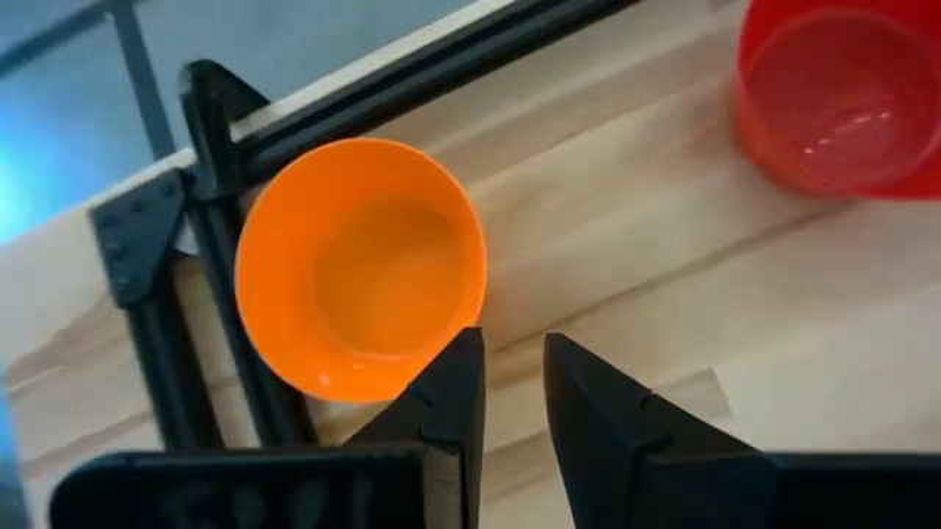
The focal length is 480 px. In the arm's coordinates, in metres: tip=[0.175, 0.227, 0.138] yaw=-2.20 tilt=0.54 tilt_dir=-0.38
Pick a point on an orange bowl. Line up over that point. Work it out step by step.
Orange bowl: at (360, 268)
Spot straight below the gripper: (535, 355)
Gap right in the picture ≈ -0.095 m
Gap up in the picture ≈ 0.047 m
Picture right, in the arm's axes = (cos(yaw), sin(yaw)) = (cos(-2.20), sin(-2.20)) = (-0.589, -0.808)
Picture up, in the arm's axes = (-sin(yaw), cos(yaw)) = (0.808, -0.589)
Move = gap right × picture right + gap up × picture up = -0.095 × (-0.589, -0.808) + 0.047 × (0.808, -0.589) = (0.094, 0.049) m
Goal = tip + move = (0.175, 0.227) + (0.094, 0.049) = (0.269, 0.276) m
Length of the move = √(0.094² + 0.049²) = 0.106 m
Lined up already (within 0.02 m)? 0.106 ≥ 0.02, so no
